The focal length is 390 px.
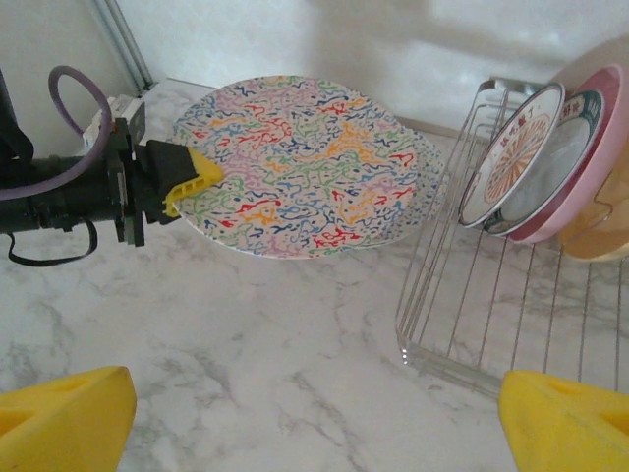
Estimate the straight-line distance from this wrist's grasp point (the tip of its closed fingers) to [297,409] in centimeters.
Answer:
33.7

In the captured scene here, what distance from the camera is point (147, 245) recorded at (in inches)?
21.62

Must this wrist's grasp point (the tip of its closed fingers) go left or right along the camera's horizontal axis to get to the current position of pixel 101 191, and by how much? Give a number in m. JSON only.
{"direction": "left", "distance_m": 0.170}

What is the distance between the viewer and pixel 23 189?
27.0 centimetres

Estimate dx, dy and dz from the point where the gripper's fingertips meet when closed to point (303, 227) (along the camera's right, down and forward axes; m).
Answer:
(-0.010, -0.046, 0.247)

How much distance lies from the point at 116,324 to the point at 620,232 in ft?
1.84

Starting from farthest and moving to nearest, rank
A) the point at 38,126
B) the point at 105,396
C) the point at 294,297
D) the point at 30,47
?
the point at 38,126
the point at 30,47
the point at 294,297
the point at 105,396

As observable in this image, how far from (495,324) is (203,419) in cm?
33.3

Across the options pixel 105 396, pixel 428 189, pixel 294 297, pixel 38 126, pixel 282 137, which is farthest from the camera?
pixel 38 126

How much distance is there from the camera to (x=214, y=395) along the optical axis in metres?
0.41

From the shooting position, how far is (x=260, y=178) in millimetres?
373

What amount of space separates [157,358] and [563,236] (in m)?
0.50

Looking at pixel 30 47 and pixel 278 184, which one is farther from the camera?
pixel 30 47

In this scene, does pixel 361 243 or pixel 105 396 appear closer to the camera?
pixel 105 396

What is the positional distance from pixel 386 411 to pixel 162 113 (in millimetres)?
657

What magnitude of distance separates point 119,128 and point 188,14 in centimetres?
46.5

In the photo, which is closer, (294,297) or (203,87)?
(294,297)

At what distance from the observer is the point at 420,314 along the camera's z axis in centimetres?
44.9

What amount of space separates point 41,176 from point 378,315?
35.3 cm

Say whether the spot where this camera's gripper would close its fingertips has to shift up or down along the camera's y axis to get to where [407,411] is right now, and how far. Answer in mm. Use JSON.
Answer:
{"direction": "down", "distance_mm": 137}

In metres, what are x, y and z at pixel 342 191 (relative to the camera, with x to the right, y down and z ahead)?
(0.027, -0.046, 0.369)

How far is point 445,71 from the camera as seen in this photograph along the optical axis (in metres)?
0.54

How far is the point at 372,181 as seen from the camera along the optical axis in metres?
0.38

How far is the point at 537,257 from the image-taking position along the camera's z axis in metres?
0.48

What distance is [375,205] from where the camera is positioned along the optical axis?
0.36 m

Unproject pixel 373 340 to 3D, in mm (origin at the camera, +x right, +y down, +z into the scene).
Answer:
(67, 114, 434)

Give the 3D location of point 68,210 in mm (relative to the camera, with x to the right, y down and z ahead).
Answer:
(-192, -22, 299)
